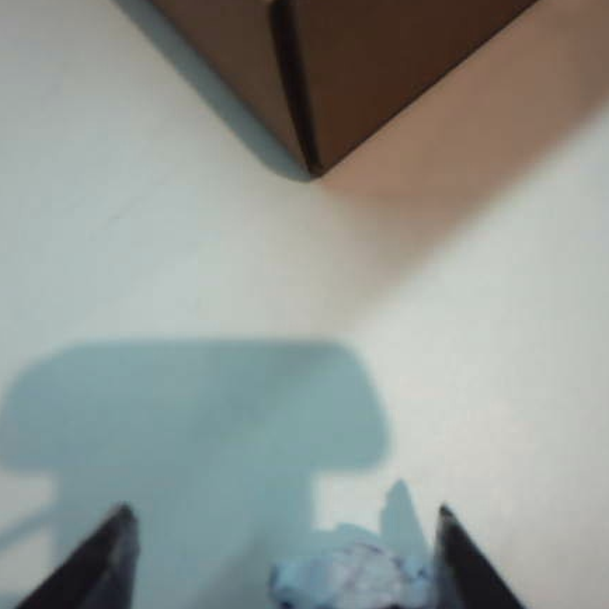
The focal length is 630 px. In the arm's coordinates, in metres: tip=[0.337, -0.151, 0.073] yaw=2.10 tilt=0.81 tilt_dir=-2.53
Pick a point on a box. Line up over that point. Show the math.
Box: at (327, 32)
Where the gripper would land: (317, 515)
Offset right in the picture ≈ 0.006 m
Offset up in the picture ≈ 0.079 m
Picture right, in the arm's axes = (cos(yaw), sin(yaw)) = (cos(2.10), sin(2.10)) = (-0.505, 0.863)
Picture up, in the arm's axes = (-sin(yaw), cos(yaw)) = (-0.863, -0.505)
Move = offset right × picture right + offset up × picture up = 0.006 × (-0.505, 0.863) + 0.079 × (-0.863, -0.505) = (-0.071, -0.035) m
Goal = tip + move = (0.337, -0.151) + (-0.071, -0.035) = (0.266, -0.186) m
Distance to move = √((-0.071)² + (-0.035)²) = 0.079 m
Already lined up (within 0.02 m)? 0.079 ≥ 0.02, so no
